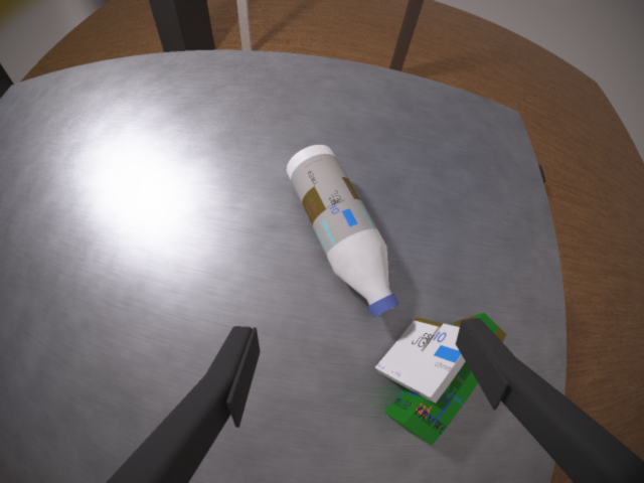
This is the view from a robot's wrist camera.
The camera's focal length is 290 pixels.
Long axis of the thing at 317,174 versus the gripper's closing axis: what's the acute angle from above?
About 66 deg.

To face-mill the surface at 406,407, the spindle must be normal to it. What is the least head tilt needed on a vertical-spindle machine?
About 90 deg.

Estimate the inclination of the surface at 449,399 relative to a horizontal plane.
About 0 deg.

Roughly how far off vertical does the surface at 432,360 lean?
About 28 deg.

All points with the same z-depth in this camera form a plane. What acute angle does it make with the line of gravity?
About 67 deg.

